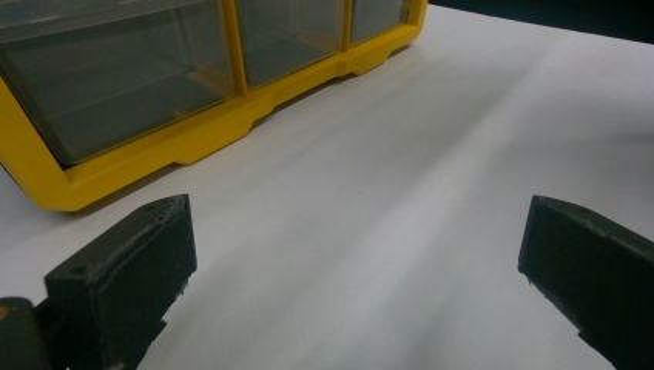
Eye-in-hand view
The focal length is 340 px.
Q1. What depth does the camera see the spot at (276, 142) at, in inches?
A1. It's roughly 9.7 in from the lens.

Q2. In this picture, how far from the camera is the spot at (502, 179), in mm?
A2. About 223 mm from the camera.

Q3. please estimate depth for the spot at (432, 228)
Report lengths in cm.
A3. Its depth is about 19.0 cm.

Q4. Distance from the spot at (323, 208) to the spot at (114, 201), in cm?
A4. Approximately 12.4 cm.

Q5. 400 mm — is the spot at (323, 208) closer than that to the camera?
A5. yes

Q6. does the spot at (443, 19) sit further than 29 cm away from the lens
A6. yes

